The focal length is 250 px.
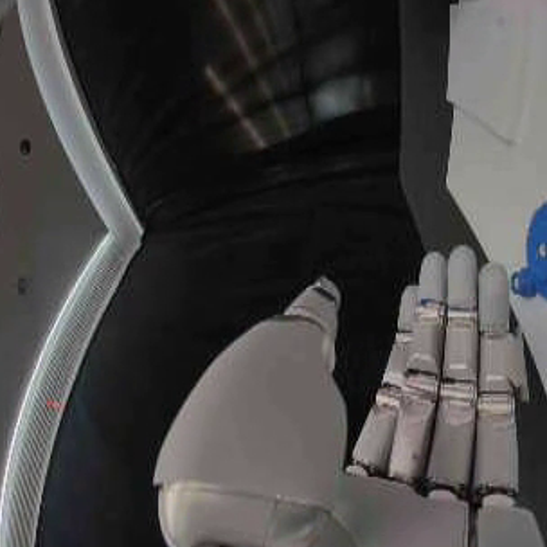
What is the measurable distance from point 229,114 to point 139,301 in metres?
0.970

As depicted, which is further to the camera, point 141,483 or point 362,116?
point 362,116

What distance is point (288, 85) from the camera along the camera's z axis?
108.1 centimetres

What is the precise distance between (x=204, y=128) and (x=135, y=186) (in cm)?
69.0

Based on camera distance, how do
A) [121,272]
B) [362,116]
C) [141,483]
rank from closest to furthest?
[141,483] → [362,116] → [121,272]

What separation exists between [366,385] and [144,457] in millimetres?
877

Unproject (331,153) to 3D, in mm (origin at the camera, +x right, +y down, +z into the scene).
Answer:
(293, -532, 1278)

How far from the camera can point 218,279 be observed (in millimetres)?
1175

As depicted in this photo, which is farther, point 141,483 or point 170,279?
point 170,279

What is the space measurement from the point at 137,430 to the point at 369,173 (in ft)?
4.799

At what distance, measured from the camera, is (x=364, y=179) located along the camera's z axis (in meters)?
1.195

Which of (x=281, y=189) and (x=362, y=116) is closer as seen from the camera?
(x=362, y=116)

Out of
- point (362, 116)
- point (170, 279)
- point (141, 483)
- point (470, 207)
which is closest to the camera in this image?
point (470, 207)

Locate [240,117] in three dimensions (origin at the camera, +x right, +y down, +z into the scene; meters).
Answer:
(-0.199, -0.656, 1.246)

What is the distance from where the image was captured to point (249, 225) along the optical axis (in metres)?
1.324

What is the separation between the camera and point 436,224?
1.367 feet

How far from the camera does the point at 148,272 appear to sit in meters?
1.541

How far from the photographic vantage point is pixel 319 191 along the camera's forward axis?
4.138 feet

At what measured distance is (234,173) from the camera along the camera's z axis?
1498 mm

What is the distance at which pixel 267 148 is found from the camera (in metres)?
1.348

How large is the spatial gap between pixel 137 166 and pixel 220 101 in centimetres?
72.1

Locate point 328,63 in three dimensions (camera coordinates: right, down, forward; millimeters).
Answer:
(194, -763, 967)

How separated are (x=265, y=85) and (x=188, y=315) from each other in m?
0.933
